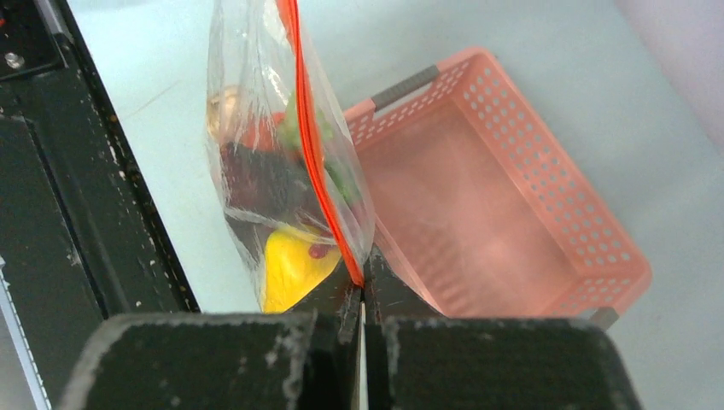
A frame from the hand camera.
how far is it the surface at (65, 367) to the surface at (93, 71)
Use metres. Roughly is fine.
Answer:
0.30 metres.
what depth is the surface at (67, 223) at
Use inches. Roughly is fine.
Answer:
14 inches.
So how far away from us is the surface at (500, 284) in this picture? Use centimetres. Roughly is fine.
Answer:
41 centimetres.
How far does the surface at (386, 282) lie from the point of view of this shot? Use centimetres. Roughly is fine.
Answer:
10 centimetres.
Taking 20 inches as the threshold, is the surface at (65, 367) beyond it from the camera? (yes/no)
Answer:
No.
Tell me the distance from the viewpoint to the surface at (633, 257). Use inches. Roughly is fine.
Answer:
14 inches.
